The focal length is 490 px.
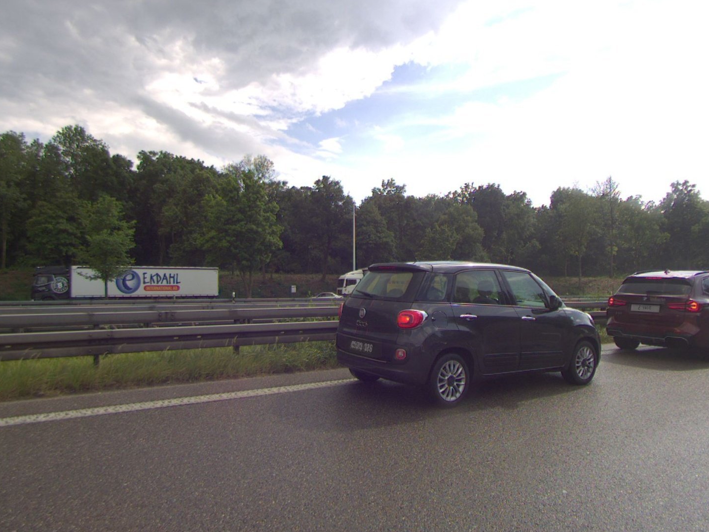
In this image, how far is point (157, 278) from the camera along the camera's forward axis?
156 feet

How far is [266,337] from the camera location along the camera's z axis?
7.50 m

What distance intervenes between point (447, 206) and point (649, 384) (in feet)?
214

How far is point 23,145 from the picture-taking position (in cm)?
5687

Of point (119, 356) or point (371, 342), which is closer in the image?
point (371, 342)

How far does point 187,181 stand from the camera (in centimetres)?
5502

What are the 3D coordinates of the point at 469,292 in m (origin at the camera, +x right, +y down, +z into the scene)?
(1.70, 0.38, 7.33)

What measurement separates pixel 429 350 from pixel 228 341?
3.21 metres

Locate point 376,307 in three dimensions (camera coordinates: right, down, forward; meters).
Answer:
(0.25, 0.46, 5.69)

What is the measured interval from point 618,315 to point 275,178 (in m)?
61.9

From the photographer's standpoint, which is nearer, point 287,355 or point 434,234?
point 287,355

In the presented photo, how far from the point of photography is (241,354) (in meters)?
7.23

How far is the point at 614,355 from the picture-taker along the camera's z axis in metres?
9.26

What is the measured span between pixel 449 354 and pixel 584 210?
272ft

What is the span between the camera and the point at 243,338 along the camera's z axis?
24.0ft

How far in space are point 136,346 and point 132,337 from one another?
148 mm

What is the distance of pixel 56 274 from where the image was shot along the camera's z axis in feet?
143

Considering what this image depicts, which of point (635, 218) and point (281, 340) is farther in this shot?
point (635, 218)

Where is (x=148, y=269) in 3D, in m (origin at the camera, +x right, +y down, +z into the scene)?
(-20.47, 0.37, 47.12)

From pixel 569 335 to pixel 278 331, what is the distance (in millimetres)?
4277

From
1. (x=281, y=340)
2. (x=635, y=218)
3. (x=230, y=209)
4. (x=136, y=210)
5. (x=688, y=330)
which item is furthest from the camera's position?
(x=635, y=218)

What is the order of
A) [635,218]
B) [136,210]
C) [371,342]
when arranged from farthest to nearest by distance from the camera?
[635,218], [136,210], [371,342]

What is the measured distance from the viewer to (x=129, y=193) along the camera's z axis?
64292 millimetres
